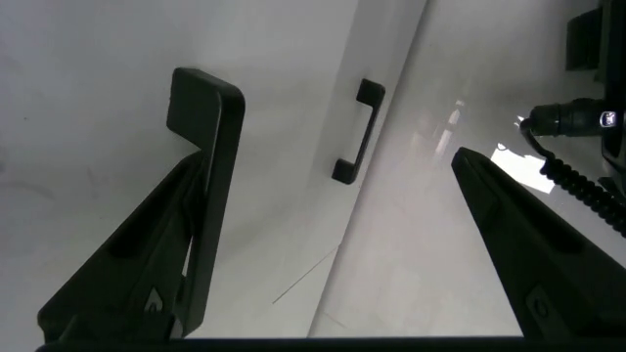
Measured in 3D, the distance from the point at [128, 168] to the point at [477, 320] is 53.7 centimeters.
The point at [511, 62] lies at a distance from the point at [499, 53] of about 1.8 centimeters.
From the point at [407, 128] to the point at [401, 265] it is 22.6 centimeters.
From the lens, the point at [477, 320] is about 49.0 centimeters away.
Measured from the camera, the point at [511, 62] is 40.3 centimeters away.
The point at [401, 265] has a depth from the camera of 53.4 centimeters.
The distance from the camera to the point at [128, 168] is 11.8 centimeters.
